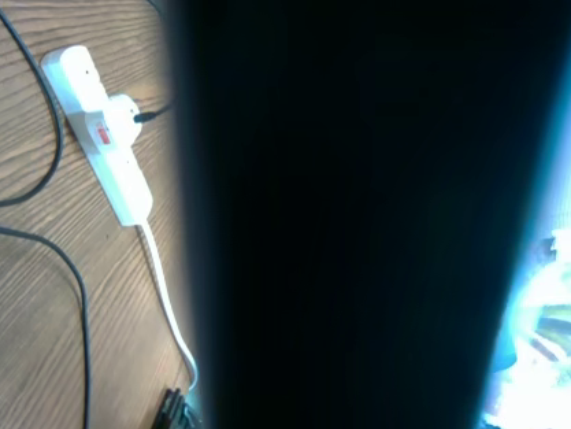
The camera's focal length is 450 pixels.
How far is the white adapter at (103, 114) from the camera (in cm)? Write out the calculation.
Physical size ≈ 20.3 cm
Edge pixels: (69, 46), (151, 209)
Apparent size = sqrt((151 - 69)^2 + (209 - 46)^2) = 182 px
Distance = focal length * physical size / apparent size = 450 * 20.3 / 182 = 50.2 cm
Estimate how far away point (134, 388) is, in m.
0.537
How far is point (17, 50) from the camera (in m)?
0.405
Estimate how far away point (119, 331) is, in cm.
52.1
